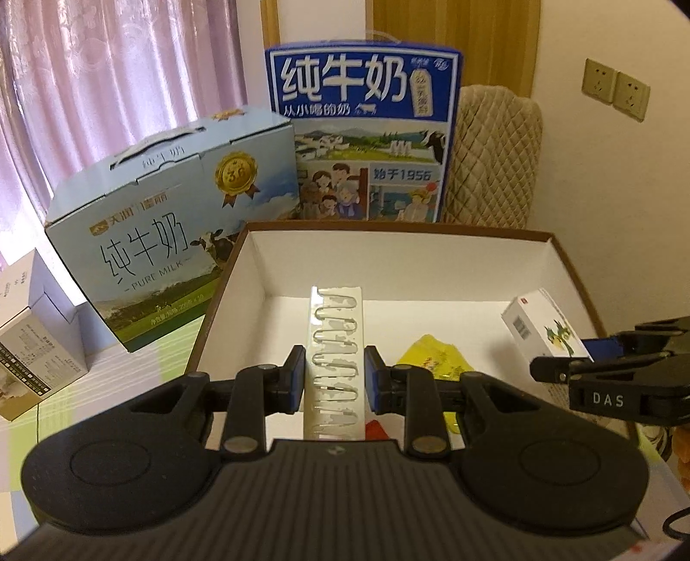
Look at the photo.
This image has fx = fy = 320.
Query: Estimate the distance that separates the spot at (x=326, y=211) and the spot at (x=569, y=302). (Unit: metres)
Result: 0.334 m
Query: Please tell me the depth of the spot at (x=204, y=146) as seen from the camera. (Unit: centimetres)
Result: 27.2 cm
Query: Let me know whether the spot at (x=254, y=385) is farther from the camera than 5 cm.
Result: yes
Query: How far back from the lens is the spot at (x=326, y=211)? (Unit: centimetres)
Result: 45.0 cm
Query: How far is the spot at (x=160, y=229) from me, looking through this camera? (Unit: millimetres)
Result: 282 mm
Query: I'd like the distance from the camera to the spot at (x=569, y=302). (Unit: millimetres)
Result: 263 mm
